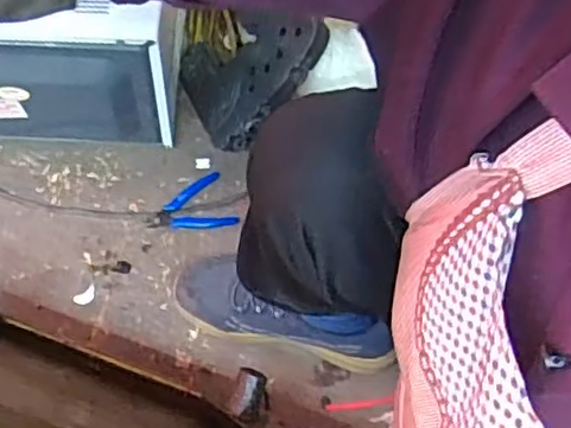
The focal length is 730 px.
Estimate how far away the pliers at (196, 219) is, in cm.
100.3
